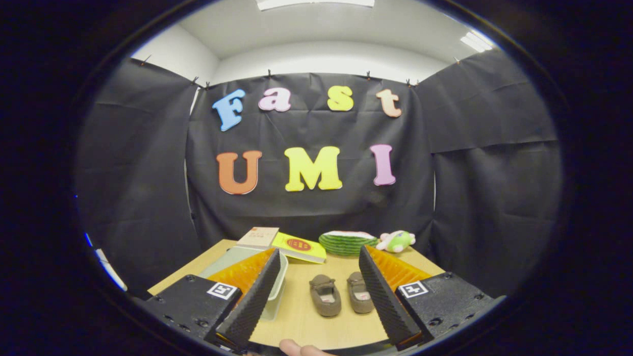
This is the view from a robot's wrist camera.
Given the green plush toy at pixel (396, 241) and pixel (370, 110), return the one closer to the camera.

The green plush toy at pixel (396, 241)

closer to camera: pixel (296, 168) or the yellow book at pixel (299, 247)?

The yellow book at pixel (299, 247)

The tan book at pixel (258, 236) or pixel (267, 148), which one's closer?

The tan book at pixel (258, 236)

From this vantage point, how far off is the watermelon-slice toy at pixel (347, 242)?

70.4 centimetres

